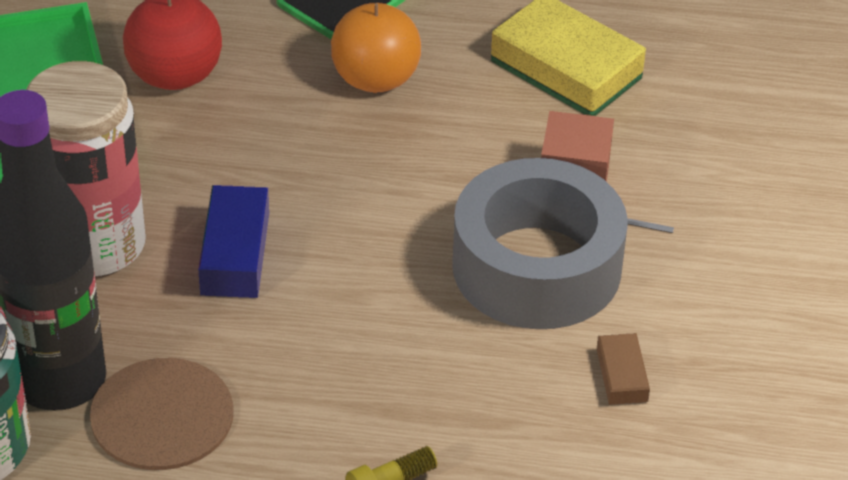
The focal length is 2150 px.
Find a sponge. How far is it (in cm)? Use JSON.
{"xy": [568, 55], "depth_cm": 158.2}
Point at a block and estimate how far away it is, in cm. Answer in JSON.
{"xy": [623, 369], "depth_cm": 138.6}
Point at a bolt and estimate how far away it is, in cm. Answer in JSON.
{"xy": [398, 467], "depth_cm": 131.9}
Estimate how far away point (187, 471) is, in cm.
133.8
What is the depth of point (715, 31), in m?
1.654
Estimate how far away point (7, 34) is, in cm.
162.8
